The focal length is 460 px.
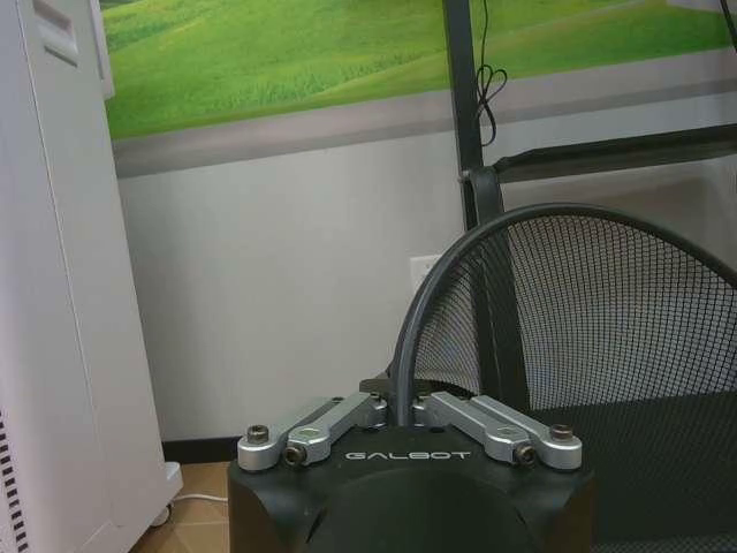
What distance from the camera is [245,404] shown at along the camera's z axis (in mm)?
1068

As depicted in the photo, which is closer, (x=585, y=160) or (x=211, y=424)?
(x=585, y=160)

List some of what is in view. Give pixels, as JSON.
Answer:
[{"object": "mesh wall", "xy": [600, 311]}]

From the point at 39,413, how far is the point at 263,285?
51.9 cm

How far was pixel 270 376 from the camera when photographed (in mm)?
1054

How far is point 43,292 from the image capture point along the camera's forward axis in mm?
591

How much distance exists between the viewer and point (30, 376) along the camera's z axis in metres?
0.561

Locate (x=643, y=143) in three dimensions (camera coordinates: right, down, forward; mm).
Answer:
(393, -200, 646)

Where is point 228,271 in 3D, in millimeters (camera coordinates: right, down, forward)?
(-321, -25, 1032)

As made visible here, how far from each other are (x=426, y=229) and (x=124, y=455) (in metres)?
0.699

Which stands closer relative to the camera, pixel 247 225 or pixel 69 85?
pixel 69 85

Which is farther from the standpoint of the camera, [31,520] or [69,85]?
[69,85]

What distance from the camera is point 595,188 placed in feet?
3.083

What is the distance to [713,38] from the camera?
89.0 cm

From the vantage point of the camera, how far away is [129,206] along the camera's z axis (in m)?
1.027

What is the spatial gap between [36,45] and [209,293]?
1.824 ft

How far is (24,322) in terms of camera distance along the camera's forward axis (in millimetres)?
559

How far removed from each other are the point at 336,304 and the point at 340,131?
0.376m
